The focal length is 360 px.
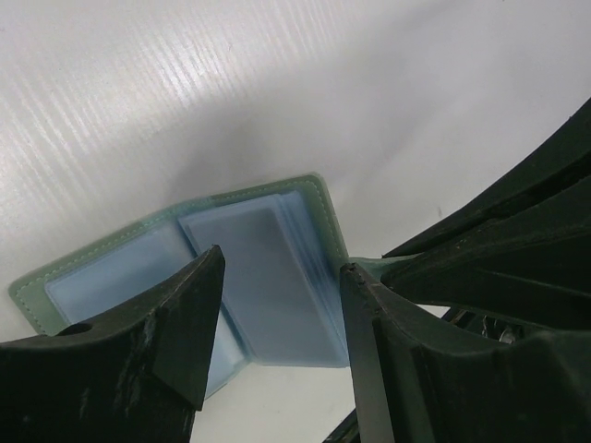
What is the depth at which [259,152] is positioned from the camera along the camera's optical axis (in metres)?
0.203

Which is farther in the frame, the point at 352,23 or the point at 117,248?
the point at 352,23

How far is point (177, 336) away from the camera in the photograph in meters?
0.092

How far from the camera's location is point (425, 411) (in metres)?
0.059

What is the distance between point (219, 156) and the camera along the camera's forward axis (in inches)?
7.52

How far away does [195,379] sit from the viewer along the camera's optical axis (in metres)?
0.107

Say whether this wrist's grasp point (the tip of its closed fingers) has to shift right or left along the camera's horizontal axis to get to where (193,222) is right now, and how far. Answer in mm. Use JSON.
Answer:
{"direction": "left", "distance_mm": 44}

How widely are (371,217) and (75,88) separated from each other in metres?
0.187

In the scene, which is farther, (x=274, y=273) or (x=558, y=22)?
(x=558, y=22)

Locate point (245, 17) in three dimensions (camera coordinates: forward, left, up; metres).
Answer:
(0.190, 0.028, 0.111)

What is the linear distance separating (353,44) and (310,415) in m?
0.247

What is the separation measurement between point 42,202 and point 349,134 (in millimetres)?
172

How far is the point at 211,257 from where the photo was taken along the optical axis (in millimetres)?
144

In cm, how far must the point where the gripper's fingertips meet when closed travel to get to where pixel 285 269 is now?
1.1

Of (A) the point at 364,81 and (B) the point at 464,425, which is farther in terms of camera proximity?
(A) the point at 364,81

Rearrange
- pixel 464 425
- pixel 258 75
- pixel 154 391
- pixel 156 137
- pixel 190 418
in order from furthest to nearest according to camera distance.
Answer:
pixel 258 75 → pixel 156 137 → pixel 190 418 → pixel 154 391 → pixel 464 425

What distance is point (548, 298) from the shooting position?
0.134 metres

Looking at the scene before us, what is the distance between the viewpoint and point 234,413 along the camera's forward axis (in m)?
0.213

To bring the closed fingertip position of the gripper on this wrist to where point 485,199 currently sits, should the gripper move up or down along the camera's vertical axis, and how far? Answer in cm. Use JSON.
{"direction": "up", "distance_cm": 2.8}

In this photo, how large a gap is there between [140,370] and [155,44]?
155mm

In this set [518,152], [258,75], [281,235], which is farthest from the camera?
[518,152]

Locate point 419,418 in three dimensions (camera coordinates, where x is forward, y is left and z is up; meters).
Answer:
(0.062, -0.021, -0.034)

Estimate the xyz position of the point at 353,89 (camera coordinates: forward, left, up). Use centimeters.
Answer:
(23.4, -3.6, 8.8)

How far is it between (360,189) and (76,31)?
176 millimetres

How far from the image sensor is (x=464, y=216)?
0.422 ft

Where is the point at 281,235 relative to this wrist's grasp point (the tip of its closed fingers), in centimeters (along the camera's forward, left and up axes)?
(0.3, 0.1, 1.5)

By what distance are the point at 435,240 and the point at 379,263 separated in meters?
0.024
